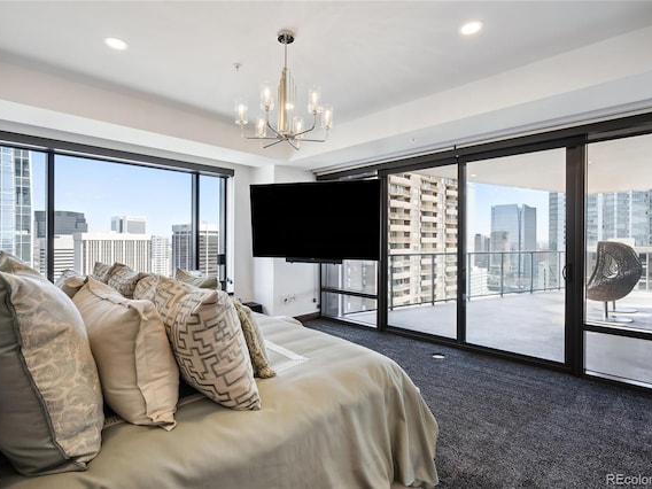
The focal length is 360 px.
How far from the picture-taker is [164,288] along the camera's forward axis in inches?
54.4

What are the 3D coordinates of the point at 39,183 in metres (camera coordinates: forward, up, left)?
(3.46, 0.61, 2.83)

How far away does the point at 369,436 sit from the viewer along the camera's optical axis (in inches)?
57.8

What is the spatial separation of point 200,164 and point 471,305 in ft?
12.2

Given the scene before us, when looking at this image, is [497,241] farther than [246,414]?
Yes

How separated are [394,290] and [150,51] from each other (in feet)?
12.6

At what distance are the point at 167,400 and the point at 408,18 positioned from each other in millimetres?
2388

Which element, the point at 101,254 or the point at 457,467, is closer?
the point at 457,467

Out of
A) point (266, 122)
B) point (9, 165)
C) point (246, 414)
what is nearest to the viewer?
point (246, 414)

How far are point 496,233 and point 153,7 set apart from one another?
3667mm

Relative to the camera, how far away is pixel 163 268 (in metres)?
4.38

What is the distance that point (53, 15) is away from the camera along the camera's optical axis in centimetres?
210

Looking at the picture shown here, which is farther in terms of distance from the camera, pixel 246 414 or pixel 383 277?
pixel 383 277

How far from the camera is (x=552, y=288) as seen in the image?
3.58 metres

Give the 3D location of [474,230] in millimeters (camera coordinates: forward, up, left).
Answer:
(4070, 159, -1652)

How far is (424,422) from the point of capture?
173 cm

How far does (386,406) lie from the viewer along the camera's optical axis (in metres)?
1.58

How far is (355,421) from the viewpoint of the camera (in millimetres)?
1414

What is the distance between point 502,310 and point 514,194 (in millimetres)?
1323

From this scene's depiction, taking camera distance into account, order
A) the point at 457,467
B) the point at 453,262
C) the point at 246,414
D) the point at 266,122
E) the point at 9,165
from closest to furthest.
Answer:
1. the point at 246,414
2. the point at 457,467
3. the point at 266,122
4. the point at 9,165
5. the point at 453,262

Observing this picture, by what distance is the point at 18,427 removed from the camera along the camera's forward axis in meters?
0.87

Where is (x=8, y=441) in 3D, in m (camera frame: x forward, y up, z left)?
(0.86, -0.49, 0.78)

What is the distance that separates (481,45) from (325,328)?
146 inches
